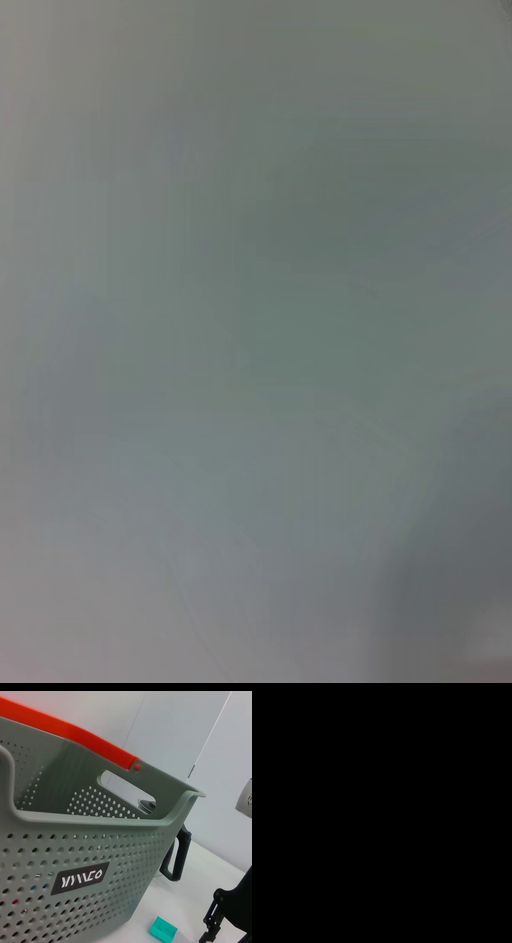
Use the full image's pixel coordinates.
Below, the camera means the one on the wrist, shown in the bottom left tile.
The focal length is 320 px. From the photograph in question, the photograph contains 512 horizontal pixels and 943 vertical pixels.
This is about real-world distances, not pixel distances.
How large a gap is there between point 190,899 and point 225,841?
399mm

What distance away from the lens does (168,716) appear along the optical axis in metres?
0.715

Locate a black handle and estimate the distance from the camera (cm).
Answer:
(177, 859), 55.4 cm

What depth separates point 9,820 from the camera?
183 millimetres

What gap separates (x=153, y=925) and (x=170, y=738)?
487mm

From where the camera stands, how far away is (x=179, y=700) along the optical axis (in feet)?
2.343

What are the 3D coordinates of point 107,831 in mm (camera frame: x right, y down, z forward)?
(-14, 12, 255)

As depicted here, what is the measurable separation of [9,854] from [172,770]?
707 mm

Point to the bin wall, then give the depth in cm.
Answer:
[77, 848], 23.9 cm

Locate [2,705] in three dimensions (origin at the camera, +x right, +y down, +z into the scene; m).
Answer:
(-0.152, -0.138, 0.405)

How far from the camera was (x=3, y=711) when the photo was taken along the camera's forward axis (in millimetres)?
408

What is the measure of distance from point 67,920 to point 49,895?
0.165ft

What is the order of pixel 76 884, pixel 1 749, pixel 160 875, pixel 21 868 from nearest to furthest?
pixel 1 749 → pixel 21 868 → pixel 76 884 → pixel 160 875

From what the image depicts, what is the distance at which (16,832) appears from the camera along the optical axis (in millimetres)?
193

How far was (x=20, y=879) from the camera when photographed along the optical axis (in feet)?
0.705

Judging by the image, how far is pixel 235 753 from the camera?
89.9 centimetres

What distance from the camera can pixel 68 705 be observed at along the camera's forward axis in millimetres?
491

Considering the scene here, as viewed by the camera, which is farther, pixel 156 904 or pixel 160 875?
pixel 160 875

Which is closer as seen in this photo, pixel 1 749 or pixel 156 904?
pixel 1 749
